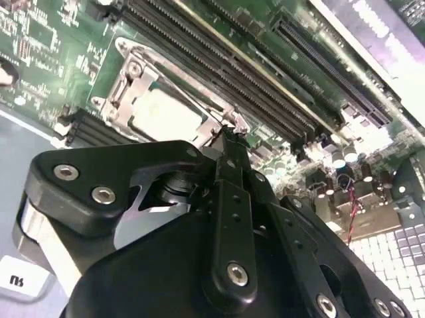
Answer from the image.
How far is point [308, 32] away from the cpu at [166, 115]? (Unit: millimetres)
roughly 99 mm
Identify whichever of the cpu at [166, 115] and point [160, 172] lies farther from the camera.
It's the cpu at [166, 115].
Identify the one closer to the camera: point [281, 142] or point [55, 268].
I'd say point [55, 268].
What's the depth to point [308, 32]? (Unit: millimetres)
130 mm, roughly.
